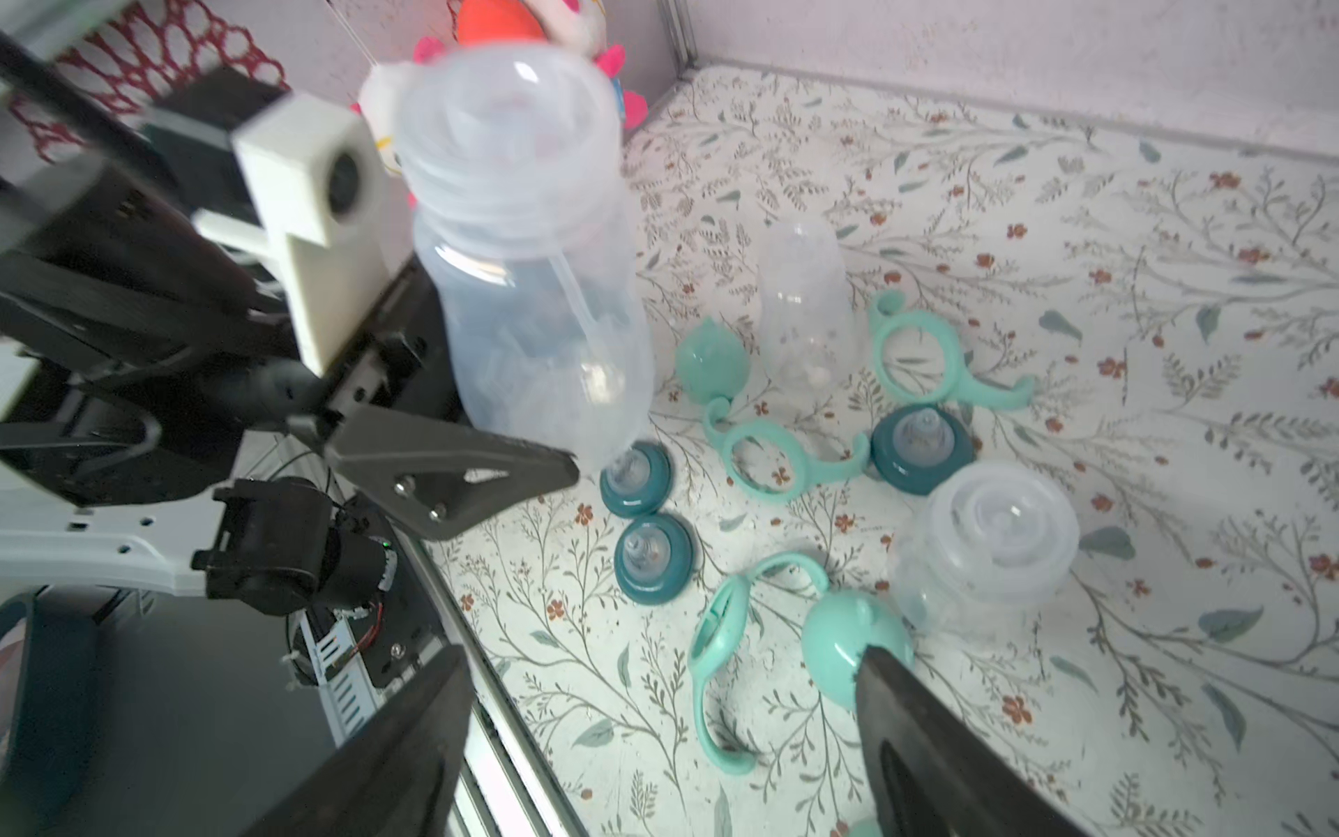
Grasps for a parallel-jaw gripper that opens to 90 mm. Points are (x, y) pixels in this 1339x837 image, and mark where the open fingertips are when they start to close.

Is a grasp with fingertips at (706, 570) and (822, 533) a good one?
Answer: No

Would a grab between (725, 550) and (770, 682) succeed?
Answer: Yes

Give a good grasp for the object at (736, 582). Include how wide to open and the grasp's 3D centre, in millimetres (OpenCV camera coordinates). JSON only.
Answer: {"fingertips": [[715, 619], [759, 656]], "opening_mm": 37, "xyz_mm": [50, 145, 320]}

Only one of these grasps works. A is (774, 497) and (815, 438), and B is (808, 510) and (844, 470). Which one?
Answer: A

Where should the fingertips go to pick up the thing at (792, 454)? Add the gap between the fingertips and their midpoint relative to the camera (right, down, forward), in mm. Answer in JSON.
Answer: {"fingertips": [[774, 480], [808, 442]], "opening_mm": 39, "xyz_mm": [98, 36, 359]}

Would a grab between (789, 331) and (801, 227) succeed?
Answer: Yes

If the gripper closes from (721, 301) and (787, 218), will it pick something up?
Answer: No

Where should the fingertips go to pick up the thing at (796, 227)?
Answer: [[743, 292], [861, 271]]

